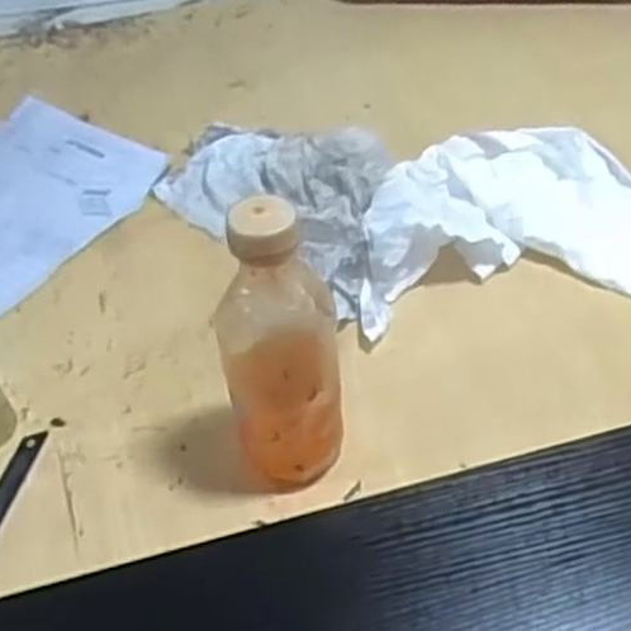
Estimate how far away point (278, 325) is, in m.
0.519
